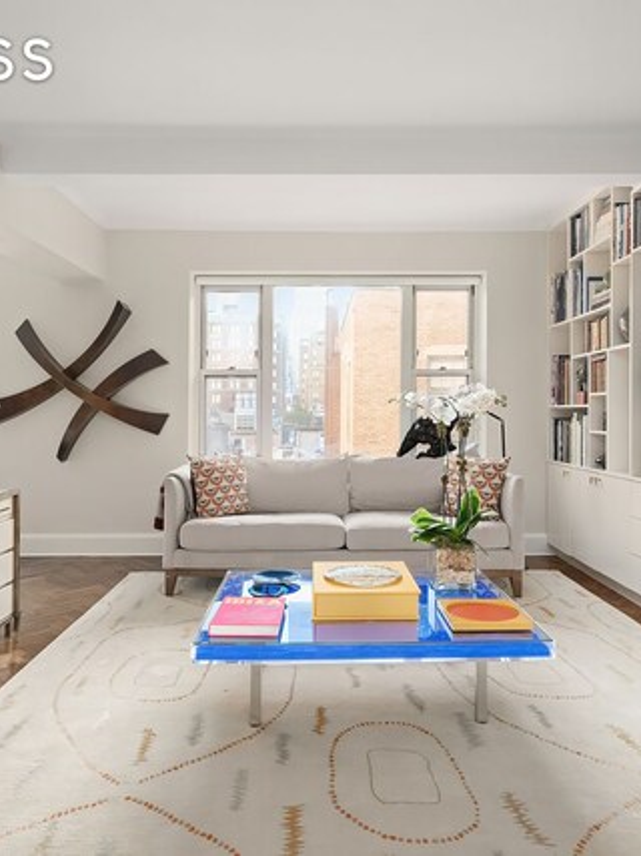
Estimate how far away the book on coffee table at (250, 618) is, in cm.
232.5
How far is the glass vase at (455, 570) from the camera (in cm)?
272.5
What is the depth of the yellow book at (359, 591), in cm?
235.7
